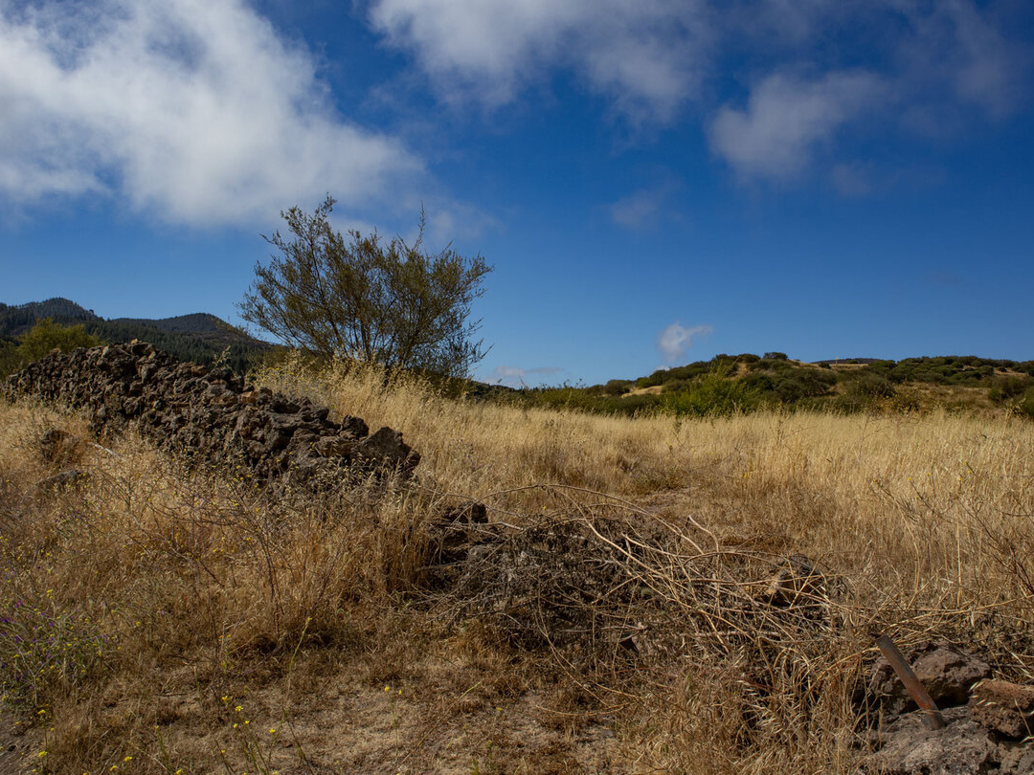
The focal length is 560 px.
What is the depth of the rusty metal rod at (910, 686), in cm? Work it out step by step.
Opposite edges: (880, 635), (942, 727)
Physical size ≈ 34.4 cm
Apparent size = √((942 − 880)² + (727 − 635)²) = 111 px
Distance from the camera = focal length × physical size ÷ apparent size = 560 × 34.4 ÷ 111 = 173.5 cm
